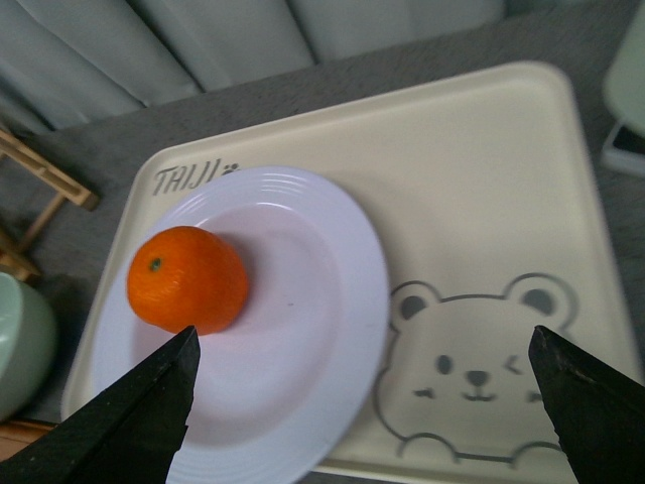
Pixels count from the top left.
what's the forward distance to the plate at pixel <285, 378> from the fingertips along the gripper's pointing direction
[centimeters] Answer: To be level with the plate at pixel <285, 378>, the gripper must still advance 10.4 centimeters.
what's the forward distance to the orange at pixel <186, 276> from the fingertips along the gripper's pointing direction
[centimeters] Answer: To be level with the orange at pixel <186, 276>, the gripper must still advance 12.5 centimeters.
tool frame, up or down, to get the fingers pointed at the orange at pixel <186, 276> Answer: To aim directly at the orange at pixel <186, 276>, the end effector must shift, in its own frame, down.
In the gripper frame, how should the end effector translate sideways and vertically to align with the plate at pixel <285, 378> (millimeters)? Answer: The alignment correction needed for the plate at pixel <285, 378> in the gripper's own frame is 32 millimeters to the left and 131 millimeters down.
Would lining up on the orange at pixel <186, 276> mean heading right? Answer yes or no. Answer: no
